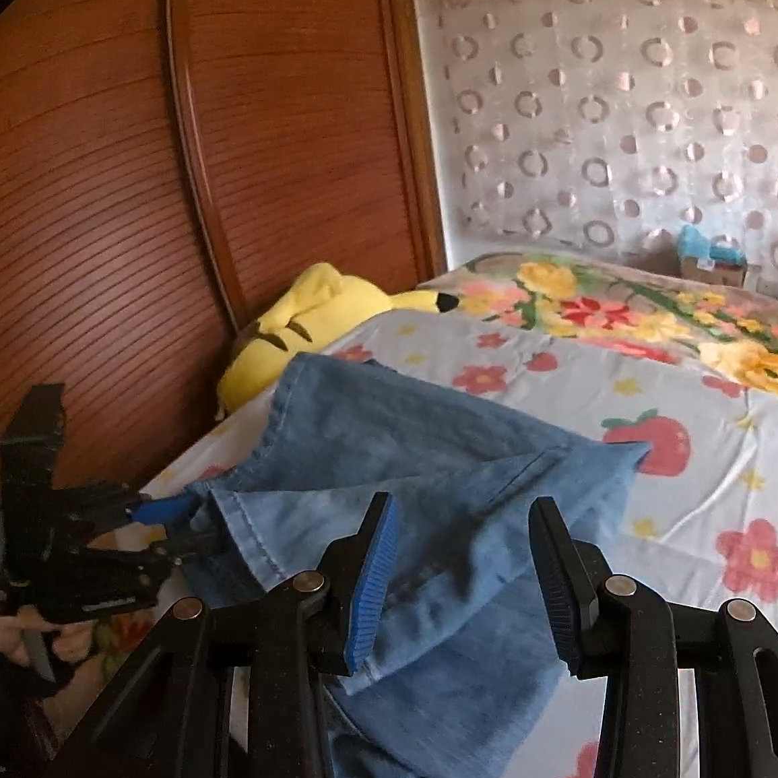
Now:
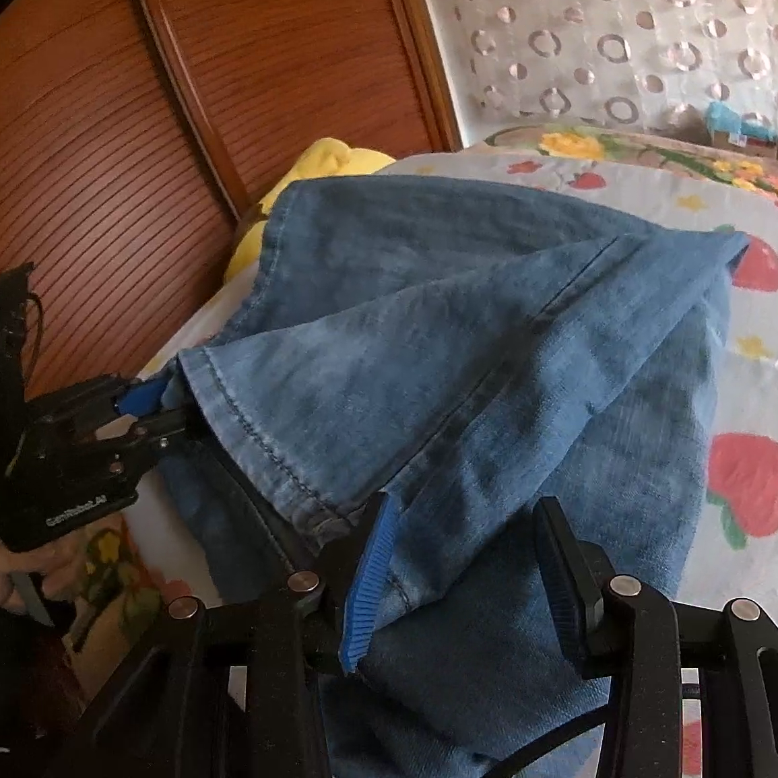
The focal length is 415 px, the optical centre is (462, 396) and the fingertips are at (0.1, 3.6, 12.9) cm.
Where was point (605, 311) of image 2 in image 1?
[519, 515]
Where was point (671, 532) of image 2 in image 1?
[550, 662]
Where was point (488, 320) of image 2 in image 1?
[443, 516]
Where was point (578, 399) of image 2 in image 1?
[494, 573]
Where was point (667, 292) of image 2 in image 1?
[570, 501]
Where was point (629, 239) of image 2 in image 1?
[550, 455]
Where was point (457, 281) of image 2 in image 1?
[426, 483]
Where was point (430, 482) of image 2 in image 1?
[396, 608]
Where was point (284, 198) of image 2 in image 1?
[292, 369]
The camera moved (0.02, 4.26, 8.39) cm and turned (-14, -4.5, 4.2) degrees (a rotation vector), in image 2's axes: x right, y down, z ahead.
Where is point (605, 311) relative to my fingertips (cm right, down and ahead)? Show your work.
Same point in image 1: (519, 515)
Lens distortion: too large to triangulate
Depth by eye ≈ 14.5 cm
Right of the camera ≈ 5.3 cm
Down from the camera ≈ -3.1 cm
Offset = (right, down, depth) - fingertips = (5.3, -3.1, 14.5) - (0.1, 3.6, 12.9) = (5.2, -6.7, 1.6) cm
Between the fingers? no
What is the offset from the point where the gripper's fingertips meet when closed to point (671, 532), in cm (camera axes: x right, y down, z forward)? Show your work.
Same point in image 1: (550, 662)
Lens distortion: large, but it mostly cancels out here
Corrected for the turn = (550, 662) rotated by (14, 4.5, -4.2) degrees = (587, 533)
Shift in x = 587 - 671 = -84 px
Pixels from centre = 587 - 462 = 125 px
Depth = (focal length · move right - pixels from centre · move ahead) / shift = (415 · 0.02 - 125 · 8.39) / (-84) = (8.3 - 1048.75) / (-84) = -1040.45 / (-84) = 12.4 cm
Right of the camera ≈ 7.2 cm
Down from the camera ≈ 4.7 cm
Offset = (right, down, depth) - fingertips = (7.2, 4.7, 12.4) - (0.1, 3.6, 12.9) = (7.1, 1.1, -0.5) cm
Between the fingers? no
